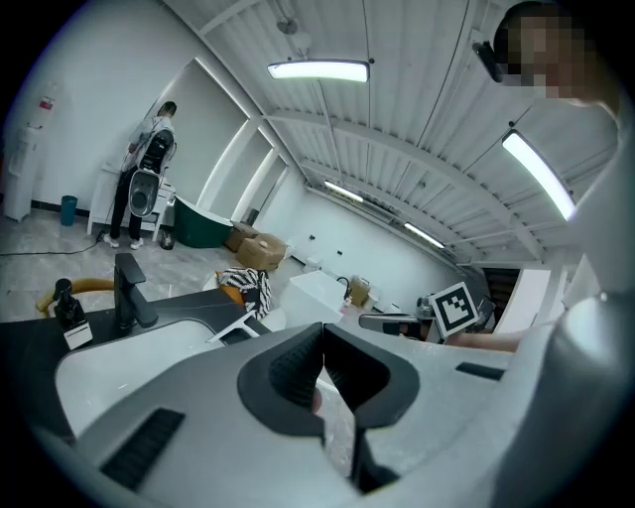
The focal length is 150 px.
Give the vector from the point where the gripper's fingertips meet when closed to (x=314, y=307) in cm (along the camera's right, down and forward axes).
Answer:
(-6.8, 55.7, 142.7)

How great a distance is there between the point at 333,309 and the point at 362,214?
11.740 feet

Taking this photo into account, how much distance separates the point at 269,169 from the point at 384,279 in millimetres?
4445

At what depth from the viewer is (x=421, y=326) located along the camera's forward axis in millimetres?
195

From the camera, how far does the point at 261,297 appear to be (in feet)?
4.379

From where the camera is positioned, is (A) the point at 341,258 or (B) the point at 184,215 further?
(A) the point at 341,258

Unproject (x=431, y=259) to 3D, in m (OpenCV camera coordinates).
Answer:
(3.435, 0.296, 4.009)

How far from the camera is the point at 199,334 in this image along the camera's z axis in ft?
1.098

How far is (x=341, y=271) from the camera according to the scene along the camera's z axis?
4.656 meters

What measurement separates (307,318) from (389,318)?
58.75 inches

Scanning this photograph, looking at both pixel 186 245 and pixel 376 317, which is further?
pixel 186 245

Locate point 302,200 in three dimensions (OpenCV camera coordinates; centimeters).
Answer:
(-61.6, -172.2, 509.5)

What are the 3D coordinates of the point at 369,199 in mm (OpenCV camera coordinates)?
(1443, -1452, 4110)

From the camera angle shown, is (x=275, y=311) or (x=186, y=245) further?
(x=186, y=245)

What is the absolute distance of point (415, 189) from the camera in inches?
98.43

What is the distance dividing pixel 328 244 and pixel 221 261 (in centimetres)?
324.8

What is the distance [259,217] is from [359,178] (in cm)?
286.9

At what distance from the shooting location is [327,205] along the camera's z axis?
4.875m

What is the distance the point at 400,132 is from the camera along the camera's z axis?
1.527 m

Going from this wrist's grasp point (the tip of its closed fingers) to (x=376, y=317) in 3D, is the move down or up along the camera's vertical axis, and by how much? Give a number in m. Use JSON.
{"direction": "down", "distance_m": 0.061}

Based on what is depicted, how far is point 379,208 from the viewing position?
3.940 m

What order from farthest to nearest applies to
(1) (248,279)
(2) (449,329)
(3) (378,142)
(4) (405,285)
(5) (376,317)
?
(4) (405,285)
(3) (378,142)
(1) (248,279)
(5) (376,317)
(2) (449,329)

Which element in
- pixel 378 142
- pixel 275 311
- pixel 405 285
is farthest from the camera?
pixel 405 285

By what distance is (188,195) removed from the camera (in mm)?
2053

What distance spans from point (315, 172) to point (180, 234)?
3737 mm

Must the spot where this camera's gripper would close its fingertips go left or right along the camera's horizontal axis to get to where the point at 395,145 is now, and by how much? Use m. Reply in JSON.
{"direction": "right", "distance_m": 1.000}

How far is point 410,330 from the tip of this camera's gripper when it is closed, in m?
0.180
